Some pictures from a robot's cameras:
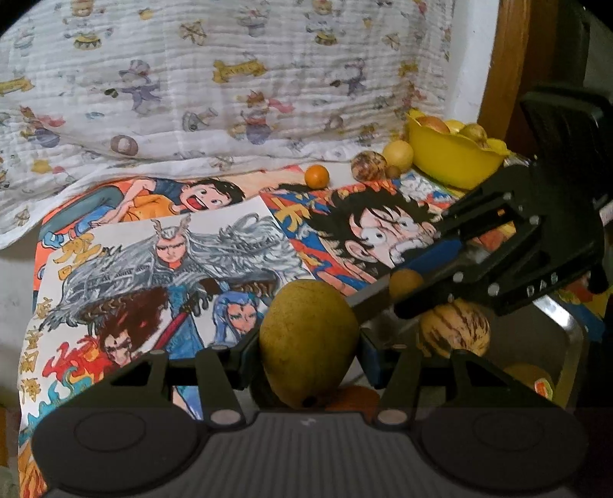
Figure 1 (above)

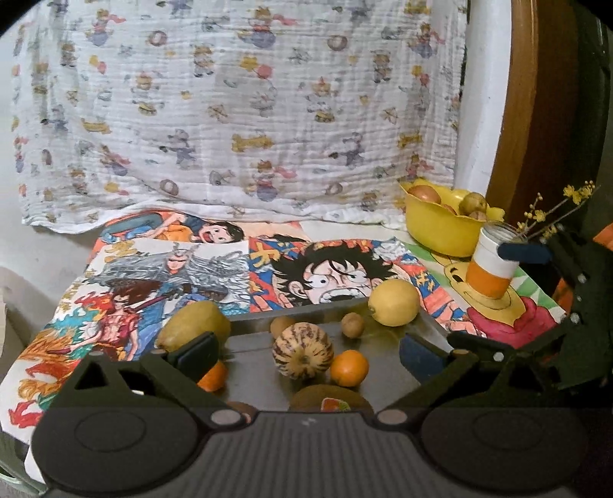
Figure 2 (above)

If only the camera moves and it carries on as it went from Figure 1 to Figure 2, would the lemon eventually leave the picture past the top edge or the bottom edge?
The bottom edge

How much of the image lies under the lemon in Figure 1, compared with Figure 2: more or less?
More

